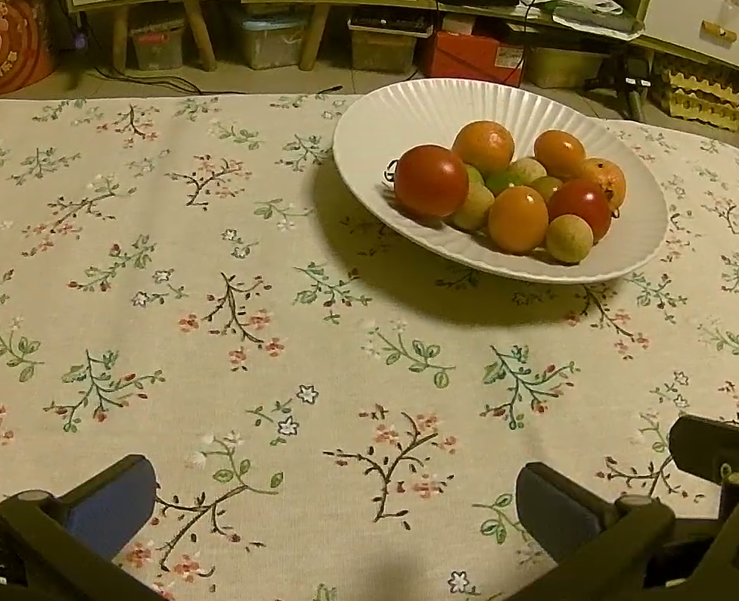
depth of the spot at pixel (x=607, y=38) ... 119 cm
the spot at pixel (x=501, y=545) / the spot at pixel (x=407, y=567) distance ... 4 cm
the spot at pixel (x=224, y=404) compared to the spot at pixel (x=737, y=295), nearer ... the spot at pixel (x=224, y=404)
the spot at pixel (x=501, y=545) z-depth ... 21 cm
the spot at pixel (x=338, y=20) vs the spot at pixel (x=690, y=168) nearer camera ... the spot at pixel (x=690, y=168)
